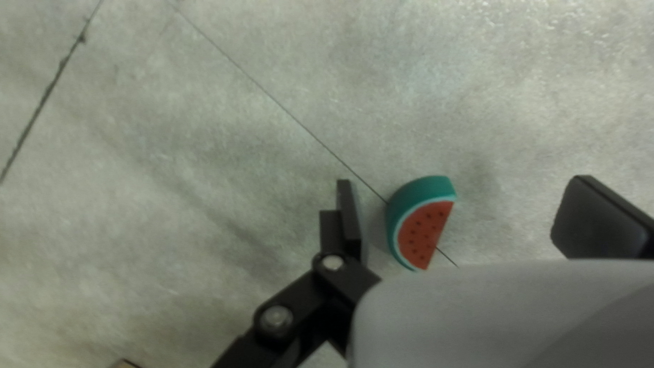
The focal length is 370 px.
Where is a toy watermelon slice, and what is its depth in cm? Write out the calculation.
Location: (421, 203)
Edge pixels: (398, 260), (432, 176)
Apparent size = sqrt((432 - 398)^2 + (260 - 176)^2) = 91 px
Physical size: about 4.8 cm
Depth = focal length * physical size / apparent size = 370 * 4.8 / 91 = 19.5 cm
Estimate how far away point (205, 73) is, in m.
0.172
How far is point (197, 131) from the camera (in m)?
0.187
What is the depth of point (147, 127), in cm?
18.8
